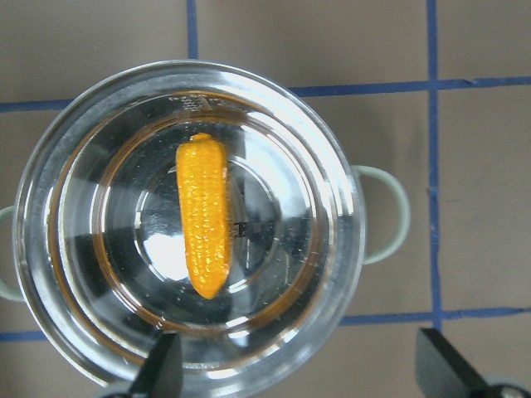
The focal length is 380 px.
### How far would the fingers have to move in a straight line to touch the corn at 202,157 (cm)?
Approximately 17.8 centimetres.

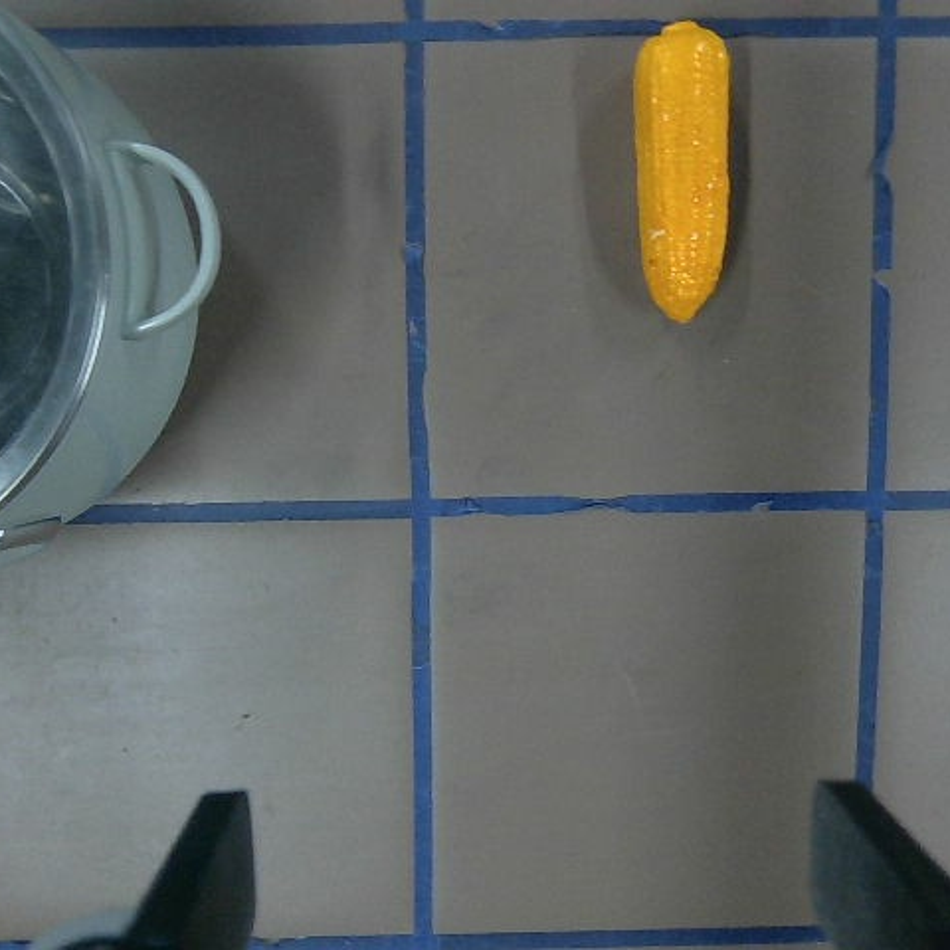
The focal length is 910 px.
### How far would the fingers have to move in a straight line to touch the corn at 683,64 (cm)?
Approximately 37.0 centimetres.

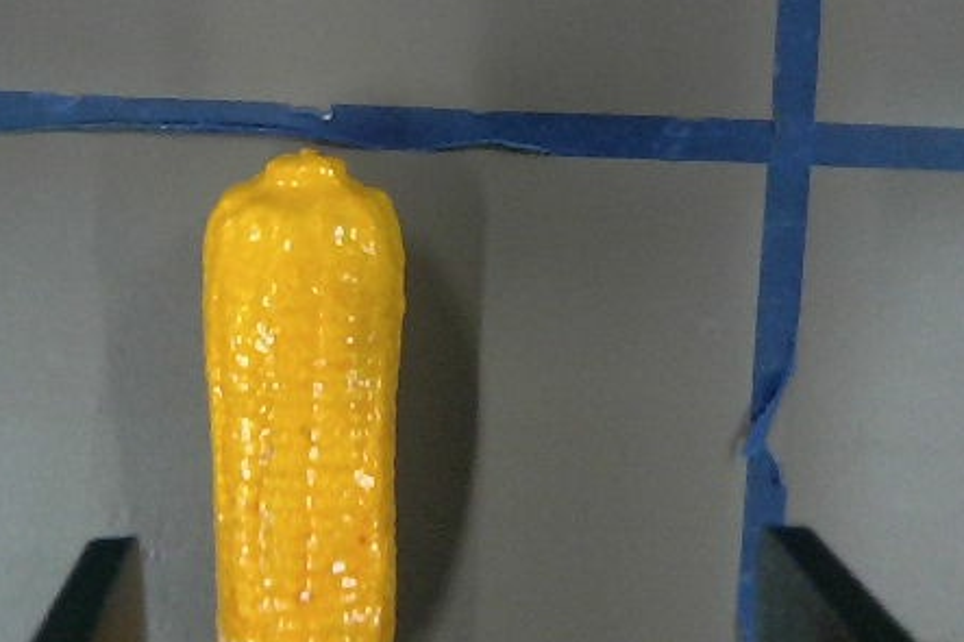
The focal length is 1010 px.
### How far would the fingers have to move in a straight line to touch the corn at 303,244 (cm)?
Approximately 6.5 centimetres.

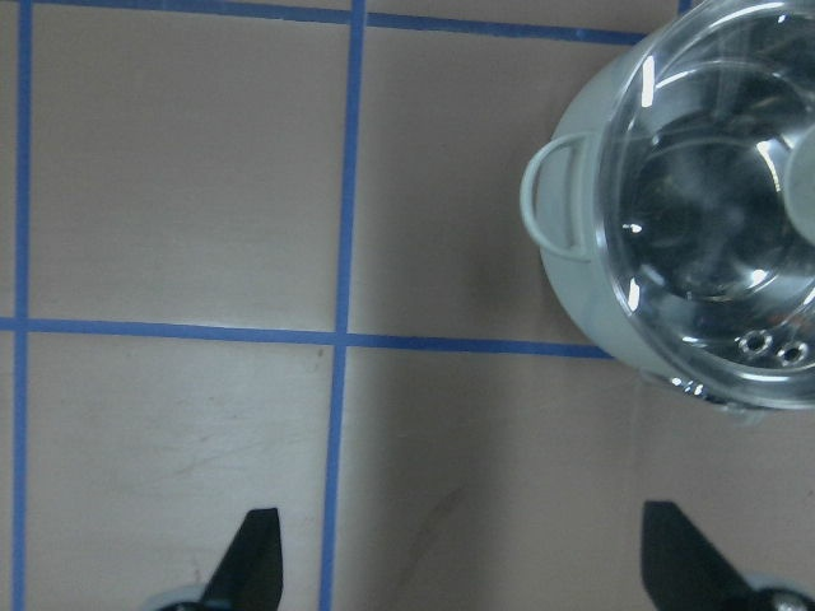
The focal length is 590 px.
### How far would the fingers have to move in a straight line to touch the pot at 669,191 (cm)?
Approximately 33.3 centimetres.

